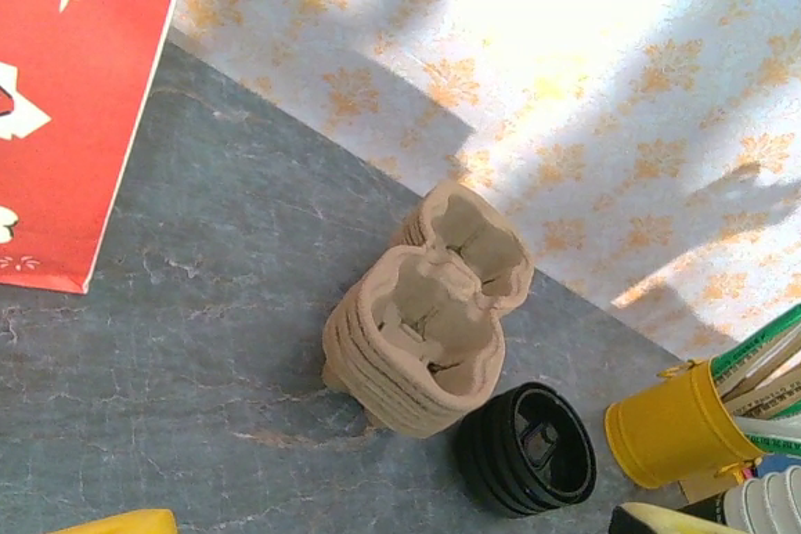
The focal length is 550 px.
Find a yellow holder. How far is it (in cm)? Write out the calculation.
Position in the image: (671, 432)
Endpoints: (621, 468), (723, 407)
Apparent size = √((723 - 621)² + (468 - 407)²) = 119 px
Actual size ≈ 11.4 cm
Depth = focal length × actual size / apparent size = 550 × 11.4 / 119 = 52.7 cm
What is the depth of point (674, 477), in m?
0.52
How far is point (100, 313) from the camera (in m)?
0.32
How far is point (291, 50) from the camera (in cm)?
48.7
